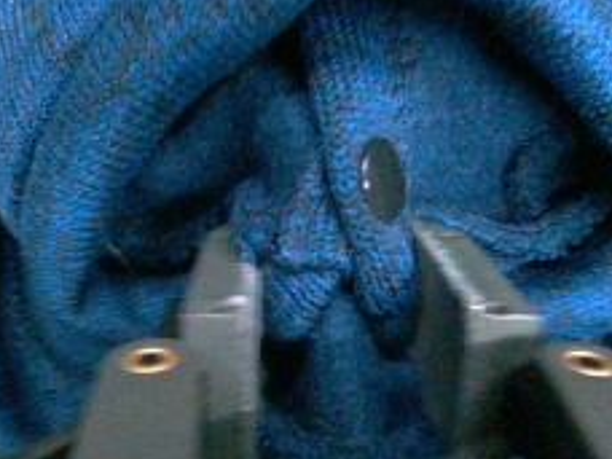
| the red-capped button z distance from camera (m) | Not in the image. |
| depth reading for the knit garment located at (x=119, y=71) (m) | 0.082 |
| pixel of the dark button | (x=382, y=178) |
